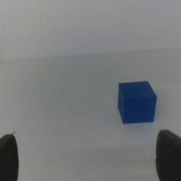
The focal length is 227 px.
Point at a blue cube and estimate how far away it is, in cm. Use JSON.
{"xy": [136, 102], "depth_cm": 35.0}
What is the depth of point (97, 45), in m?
0.608
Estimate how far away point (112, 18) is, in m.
0.573
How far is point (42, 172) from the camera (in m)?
0.301
